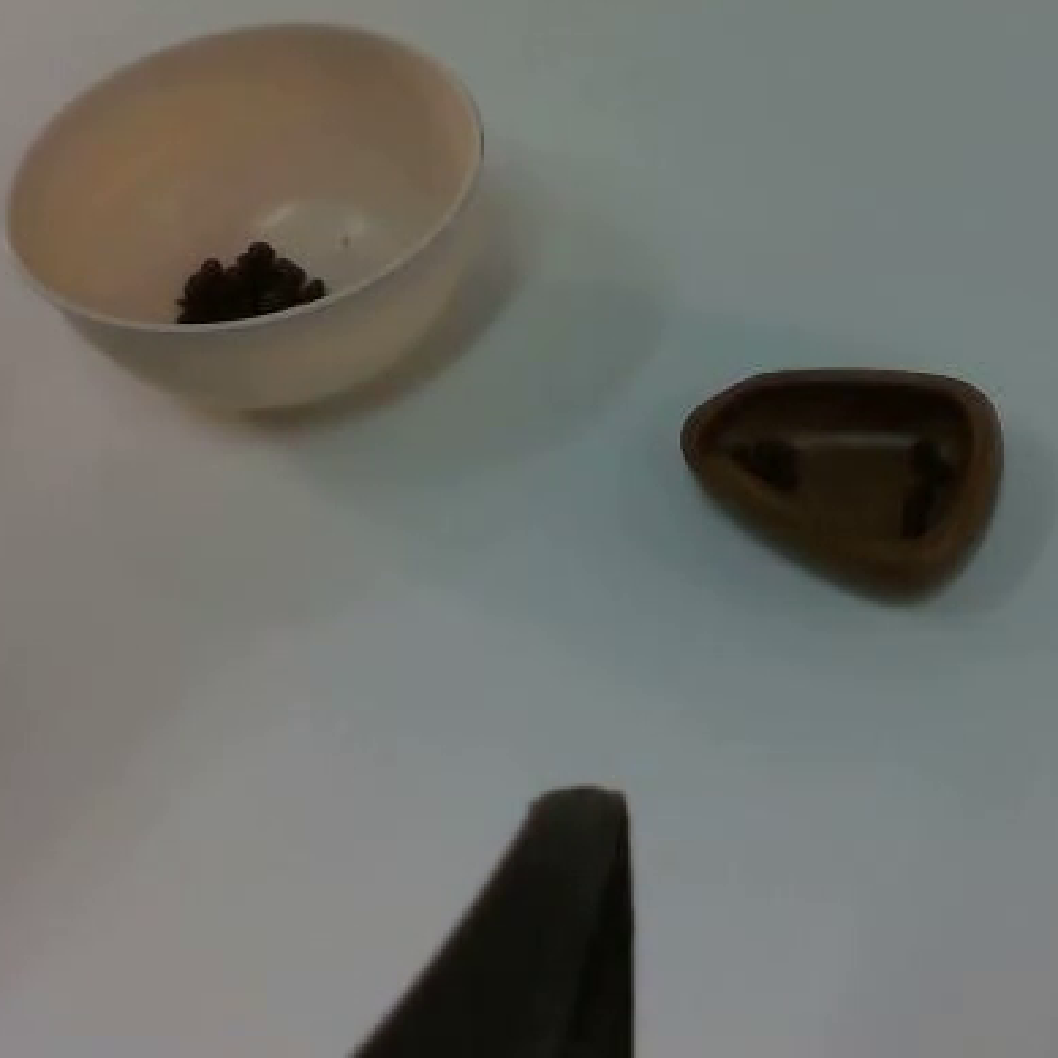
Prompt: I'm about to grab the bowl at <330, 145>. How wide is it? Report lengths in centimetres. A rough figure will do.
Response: 14 cm or so.

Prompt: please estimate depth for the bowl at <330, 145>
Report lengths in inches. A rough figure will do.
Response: I'd estimate 23 in.

